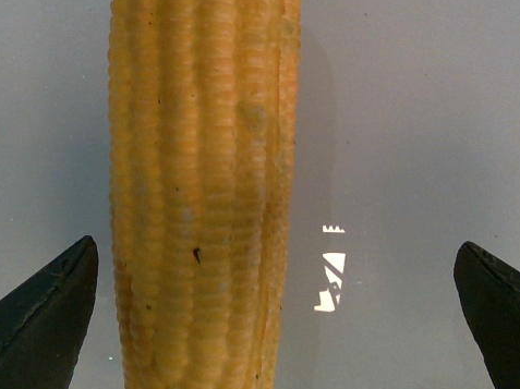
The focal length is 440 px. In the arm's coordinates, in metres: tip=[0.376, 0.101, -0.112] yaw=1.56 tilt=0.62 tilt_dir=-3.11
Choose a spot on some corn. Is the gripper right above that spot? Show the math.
Corn: at (202, 163)
Where the gripper would land: (273, 252)
Gap right in the image ≈ -0.016 m
Gap up in the image ≈ 0.021 m
Image right, in the arm's axes = (cos(yaw), sin(yaw)) = (cos(1.56), sin(1.56)) = (0.011, 1.000)
Image up, in the arm's axes = (-sin(yaw), cos(yaw)) = (-1.000, 0.011)
Move = gap right · image right + gap up · image up = -0.016 · (0.011, 1.000) + 0.021 · (-1.000, 0.011) = (-0.021, -0.016) m
Goal = tip + move = (0.376, 0.101) + (-0.021, -0.016) = (0.355, 0.085) m
Distance to move = √((-0.021)² + (-0.016)²) = 0.026 m
Lined up (within 0.02 m)? 0.026 ≥ 0.02, so no
